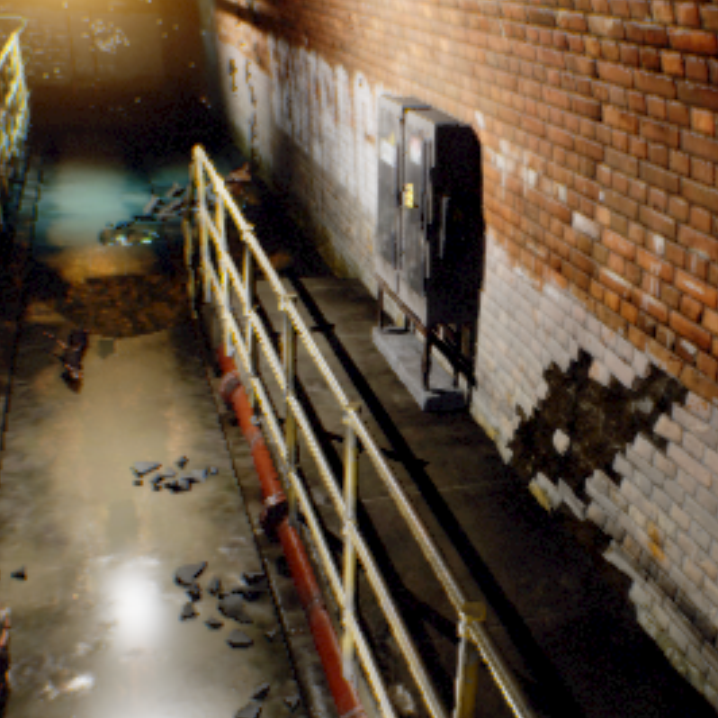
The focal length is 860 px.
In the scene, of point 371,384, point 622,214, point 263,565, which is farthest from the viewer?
point 371,384

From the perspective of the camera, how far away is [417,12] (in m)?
5.83

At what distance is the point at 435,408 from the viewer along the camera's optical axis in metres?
6.09

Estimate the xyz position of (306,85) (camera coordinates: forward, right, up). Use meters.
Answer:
(10.13, -0.47, 2.99)

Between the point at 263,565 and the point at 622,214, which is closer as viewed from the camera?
the point at 622,214

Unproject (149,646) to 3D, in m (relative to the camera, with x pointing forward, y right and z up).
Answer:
(5.38, -1.19, -1.73)

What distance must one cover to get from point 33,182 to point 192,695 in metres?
12.2

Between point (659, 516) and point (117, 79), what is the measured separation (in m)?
20.1

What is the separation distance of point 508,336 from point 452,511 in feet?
3.79

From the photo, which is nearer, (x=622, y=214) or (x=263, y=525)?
(x=622, y=214)

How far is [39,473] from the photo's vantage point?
7248mm

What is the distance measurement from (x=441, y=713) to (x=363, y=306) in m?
5.71

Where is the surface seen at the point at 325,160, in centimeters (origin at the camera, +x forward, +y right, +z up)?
(968, -27, 209)

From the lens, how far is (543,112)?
438 centimetres

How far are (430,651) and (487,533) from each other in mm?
1009

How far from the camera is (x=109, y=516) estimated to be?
667 cm

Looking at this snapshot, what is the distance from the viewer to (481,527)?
15.6 feet

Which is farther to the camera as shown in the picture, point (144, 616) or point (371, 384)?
point (371, 384)

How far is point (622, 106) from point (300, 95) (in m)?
7.35

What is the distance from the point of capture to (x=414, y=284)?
19.7 ft

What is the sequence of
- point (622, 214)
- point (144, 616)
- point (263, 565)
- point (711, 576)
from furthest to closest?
point (263, 565) > point (144, 616) > point (622, 214) > point (711, 576)

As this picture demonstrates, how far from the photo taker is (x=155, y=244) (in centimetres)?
1305

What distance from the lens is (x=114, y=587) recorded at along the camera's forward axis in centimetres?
592
